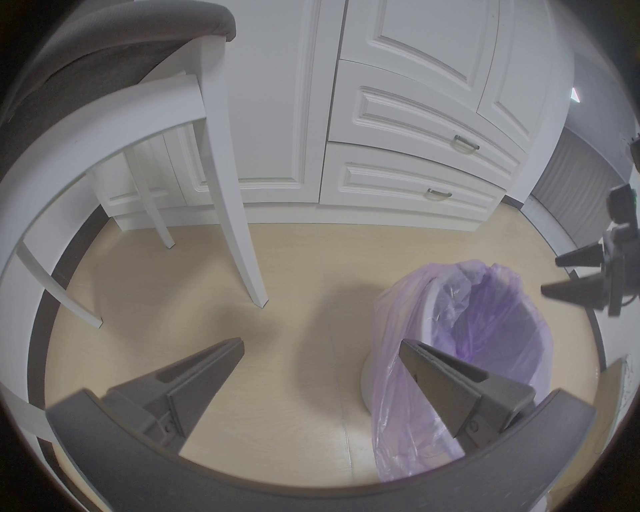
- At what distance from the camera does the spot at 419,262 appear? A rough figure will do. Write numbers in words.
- fifty-one centimetres
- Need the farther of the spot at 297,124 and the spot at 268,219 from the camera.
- the spot at 268,219
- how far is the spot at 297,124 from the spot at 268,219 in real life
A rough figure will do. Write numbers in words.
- twenty-nine centimetres
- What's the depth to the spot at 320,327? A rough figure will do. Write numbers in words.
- thirty-five centimetres
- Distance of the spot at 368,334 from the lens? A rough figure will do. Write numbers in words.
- thirty-five centimetres
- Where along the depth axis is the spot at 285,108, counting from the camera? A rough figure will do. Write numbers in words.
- twenty-nine centimetres
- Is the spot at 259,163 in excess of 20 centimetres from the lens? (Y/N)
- Y
